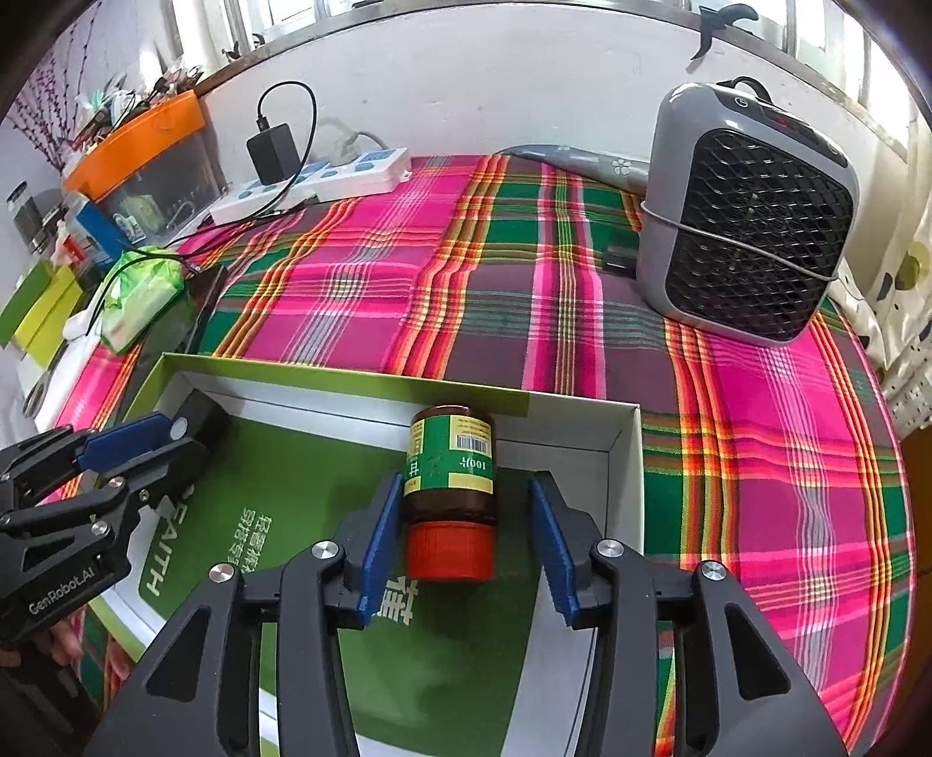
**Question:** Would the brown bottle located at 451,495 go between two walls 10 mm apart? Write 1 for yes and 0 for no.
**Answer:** 0

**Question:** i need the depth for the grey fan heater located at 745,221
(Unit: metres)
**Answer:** Around 0.106 m.

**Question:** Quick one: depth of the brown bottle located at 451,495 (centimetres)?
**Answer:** Roughly 10.2 cm from the viewpoint.

